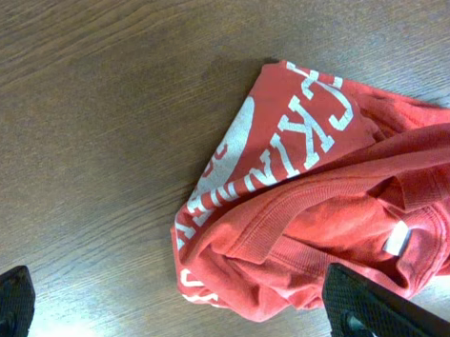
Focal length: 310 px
need to line the fingers up with the red fabric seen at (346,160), which way, left or right? Reply in plain English.
Answer:
With the gripper as reference, the red fabric sits to the right.
find the forward offset of the red fabric from the fingertips along the tool axis
Reply in plain English.
Answer:
In the gripper's forward direction, the gap from the tips to the red fabric measures 11.3 cm.
